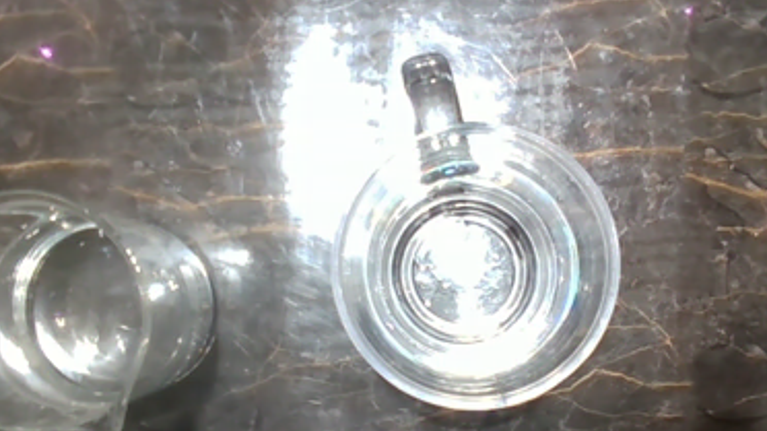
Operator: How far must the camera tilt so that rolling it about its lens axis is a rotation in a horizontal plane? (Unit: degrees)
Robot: about 5 degrees
